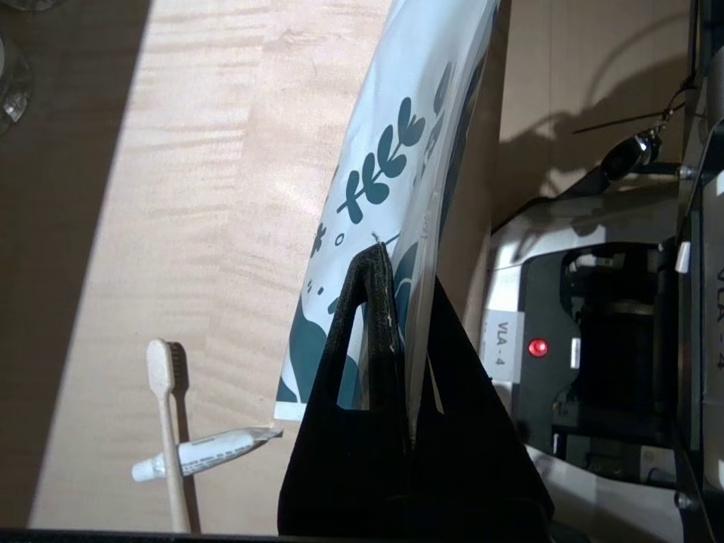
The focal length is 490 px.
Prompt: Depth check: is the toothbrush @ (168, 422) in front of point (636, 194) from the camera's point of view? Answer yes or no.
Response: yes

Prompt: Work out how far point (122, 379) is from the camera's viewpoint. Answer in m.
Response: 0.246

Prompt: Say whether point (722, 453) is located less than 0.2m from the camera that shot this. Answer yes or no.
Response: no

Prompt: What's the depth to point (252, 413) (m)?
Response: 0.231

